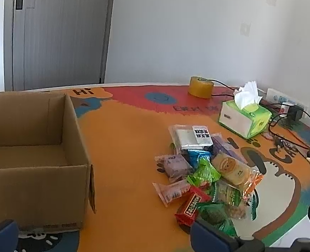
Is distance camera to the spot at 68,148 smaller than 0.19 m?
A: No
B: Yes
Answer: A: No
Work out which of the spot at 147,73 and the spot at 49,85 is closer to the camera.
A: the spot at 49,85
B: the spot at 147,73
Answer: B: the spot at 147,73
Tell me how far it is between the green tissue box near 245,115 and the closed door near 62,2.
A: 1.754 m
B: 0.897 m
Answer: A: 1.754 m
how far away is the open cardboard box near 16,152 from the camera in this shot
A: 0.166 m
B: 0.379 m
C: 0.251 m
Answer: B: 0.379 m
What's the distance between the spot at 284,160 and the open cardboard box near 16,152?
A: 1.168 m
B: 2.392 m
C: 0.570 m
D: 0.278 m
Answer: C: 0.570 m
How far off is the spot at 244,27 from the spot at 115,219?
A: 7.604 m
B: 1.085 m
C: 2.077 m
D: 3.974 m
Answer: B: 1.085 m
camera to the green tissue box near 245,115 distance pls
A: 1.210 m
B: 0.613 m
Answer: B: 0.613 m
